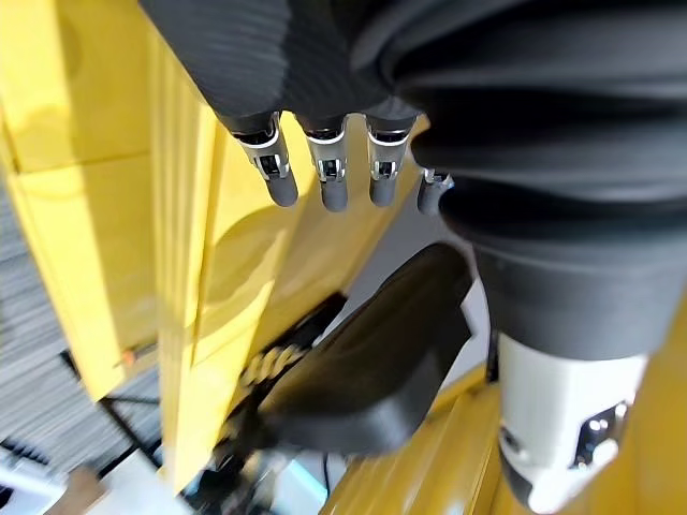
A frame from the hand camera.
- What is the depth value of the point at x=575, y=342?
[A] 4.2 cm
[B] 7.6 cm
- B
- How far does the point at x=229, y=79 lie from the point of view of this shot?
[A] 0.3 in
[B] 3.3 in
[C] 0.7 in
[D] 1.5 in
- B
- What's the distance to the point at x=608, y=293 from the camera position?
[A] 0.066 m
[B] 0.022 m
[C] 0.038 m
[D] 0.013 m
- A
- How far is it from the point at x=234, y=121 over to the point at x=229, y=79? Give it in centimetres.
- 2.3 cm
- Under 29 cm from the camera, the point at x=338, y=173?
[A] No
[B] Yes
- B
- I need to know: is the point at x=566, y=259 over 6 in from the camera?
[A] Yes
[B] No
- B
